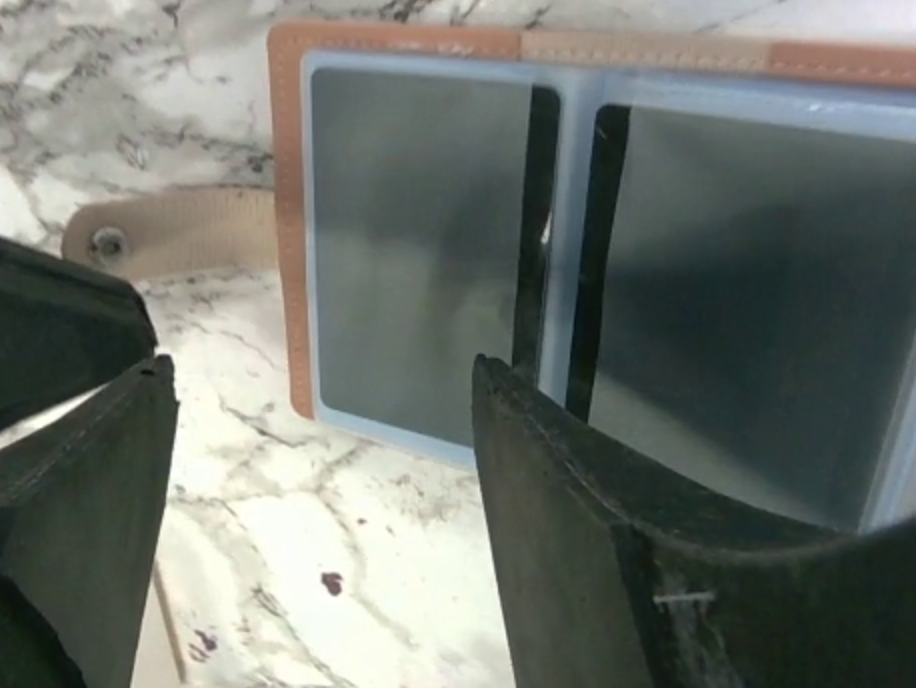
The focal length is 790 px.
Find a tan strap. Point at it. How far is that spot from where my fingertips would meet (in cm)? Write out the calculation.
Where the fingertips would meet: at (321, 376), depth ≈ 14.9 cm
Tan strap: at (179, 229), depth ≈ 20.2 cm
Forward = object depth - fingertip depth = 20.2 - 14.9 = 5.3 cm
Right of the fingertips ≈ -3.9 cm
Down from the fingertips ≈ -3.1 cm
Distance = √(forward² + right² + down²) = √(5.3² + (-3.9)² + (-3.1)²) = 7.3 cm
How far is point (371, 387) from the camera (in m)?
0.191
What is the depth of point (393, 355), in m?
0.183
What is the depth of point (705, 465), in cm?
14.7
